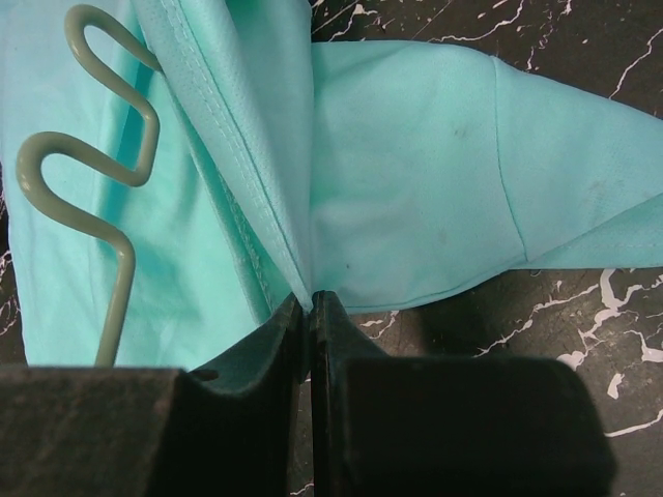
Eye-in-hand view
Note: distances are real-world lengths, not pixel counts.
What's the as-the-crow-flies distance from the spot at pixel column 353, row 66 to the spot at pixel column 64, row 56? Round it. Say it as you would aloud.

Twenty-three centimetres.

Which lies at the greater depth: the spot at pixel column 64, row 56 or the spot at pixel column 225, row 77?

The spot at pixel column 64, row 56.

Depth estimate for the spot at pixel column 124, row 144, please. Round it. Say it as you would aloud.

Twenty-six centimetres.

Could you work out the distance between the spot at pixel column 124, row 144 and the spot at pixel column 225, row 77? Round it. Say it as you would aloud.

Fifteen centimetres.

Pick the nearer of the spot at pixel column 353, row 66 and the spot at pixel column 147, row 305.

The spot at pixel column 353, row 66.

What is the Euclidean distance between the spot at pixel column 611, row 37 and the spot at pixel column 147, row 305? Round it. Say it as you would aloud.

Twenty-nine centimetres.

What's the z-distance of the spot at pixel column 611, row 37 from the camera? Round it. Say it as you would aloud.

Eighteen centimetres.

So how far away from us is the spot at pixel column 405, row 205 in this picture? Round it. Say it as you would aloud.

Twenty centimetres.

